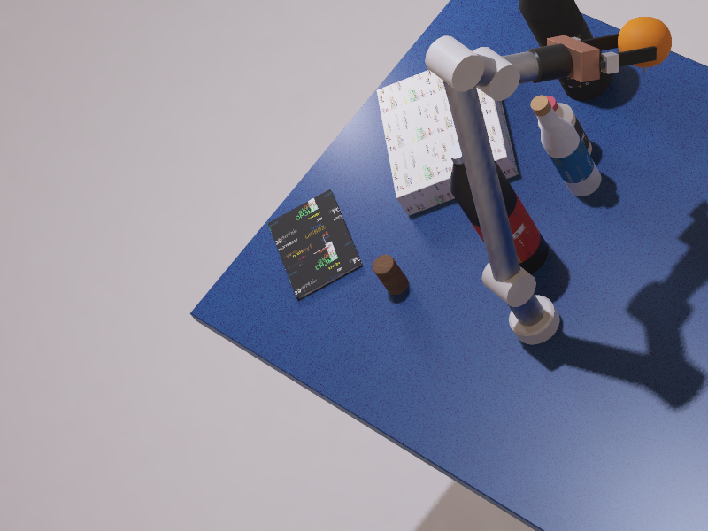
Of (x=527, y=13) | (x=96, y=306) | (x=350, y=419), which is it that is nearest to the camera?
(x=527, y=13)

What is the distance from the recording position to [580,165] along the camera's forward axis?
3960 millimetres

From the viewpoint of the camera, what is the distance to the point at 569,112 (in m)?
3.994

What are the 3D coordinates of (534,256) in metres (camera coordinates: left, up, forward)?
(-0.302, 0.015, 3.953)

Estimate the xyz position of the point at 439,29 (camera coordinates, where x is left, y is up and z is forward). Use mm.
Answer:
(-157, 434, 4369)

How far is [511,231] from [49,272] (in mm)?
2242

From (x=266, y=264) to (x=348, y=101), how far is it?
1479mm

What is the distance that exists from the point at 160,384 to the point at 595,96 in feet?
5.370

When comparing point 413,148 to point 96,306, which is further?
point 96,306

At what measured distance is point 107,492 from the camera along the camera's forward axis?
5292 millimetres

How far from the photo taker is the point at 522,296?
3.799 meters

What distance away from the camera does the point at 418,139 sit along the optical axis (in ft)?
13.668

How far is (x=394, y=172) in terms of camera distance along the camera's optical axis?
4.147 m

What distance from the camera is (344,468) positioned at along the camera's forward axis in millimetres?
5066

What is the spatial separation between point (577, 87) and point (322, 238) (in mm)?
521

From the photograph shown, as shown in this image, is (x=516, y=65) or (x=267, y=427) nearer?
(x=516, y=65)

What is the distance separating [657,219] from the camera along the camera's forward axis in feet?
12.906
